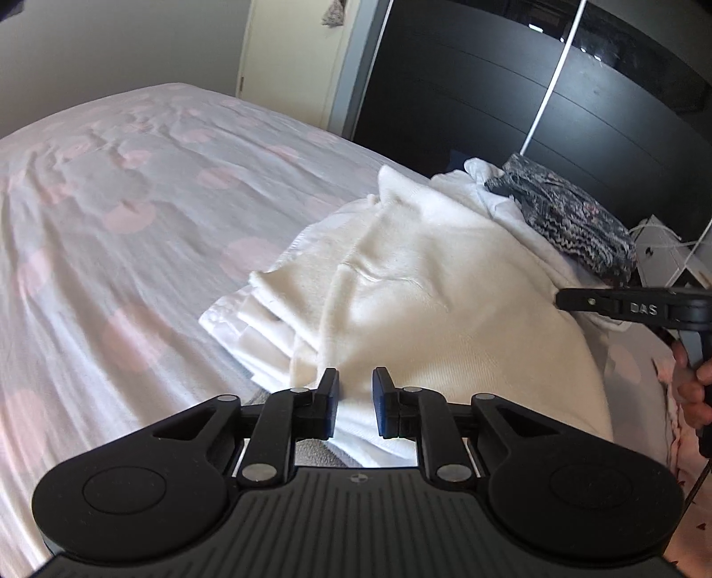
Question: camera to pixel [279, 375] longer than camera to the pink-dotted bedsheet near [111, 200]? Format: JSON
Answer: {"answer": false}

Question: Point to the black wardrobe. Format: JSON
Answer: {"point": [490, 89]}

Question: What's the camera-distance offset of pixel [298, 30] beyond the cream knit garment near [445, 289]? I need it in meters. Format: JSON
Answer: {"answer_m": 1.155}

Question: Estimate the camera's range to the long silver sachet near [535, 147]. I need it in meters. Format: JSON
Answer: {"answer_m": null}

